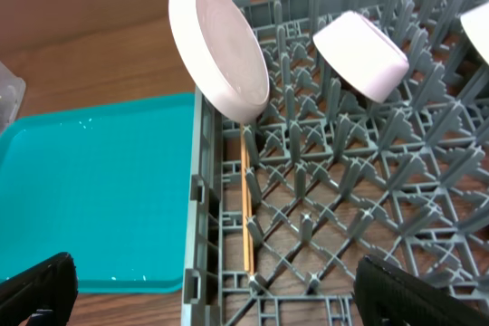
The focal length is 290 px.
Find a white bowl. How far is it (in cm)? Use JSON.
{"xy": [367, 59], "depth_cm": 31.9}
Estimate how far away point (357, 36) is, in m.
0.321
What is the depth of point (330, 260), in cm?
32.8
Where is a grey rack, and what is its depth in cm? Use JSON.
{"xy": [337, 145], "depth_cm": 35.7}
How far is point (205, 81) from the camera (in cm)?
30.4
